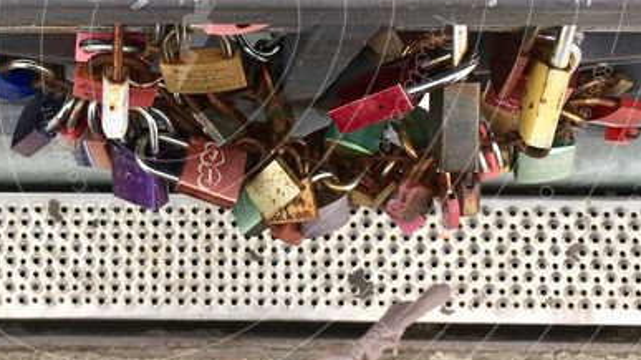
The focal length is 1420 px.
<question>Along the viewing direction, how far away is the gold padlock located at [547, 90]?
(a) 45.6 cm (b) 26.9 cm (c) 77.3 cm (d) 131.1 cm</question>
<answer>c</answer>
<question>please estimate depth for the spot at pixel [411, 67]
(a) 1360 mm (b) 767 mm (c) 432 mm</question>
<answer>b</answer>
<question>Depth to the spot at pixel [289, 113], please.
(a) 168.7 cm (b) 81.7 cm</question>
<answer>b</answer>
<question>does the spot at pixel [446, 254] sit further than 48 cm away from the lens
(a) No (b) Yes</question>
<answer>b</answer>
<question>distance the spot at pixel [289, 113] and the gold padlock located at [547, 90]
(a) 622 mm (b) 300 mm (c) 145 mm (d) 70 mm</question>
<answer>c</answer>
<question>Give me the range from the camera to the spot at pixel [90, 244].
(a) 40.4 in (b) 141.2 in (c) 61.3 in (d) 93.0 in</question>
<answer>a</answer>
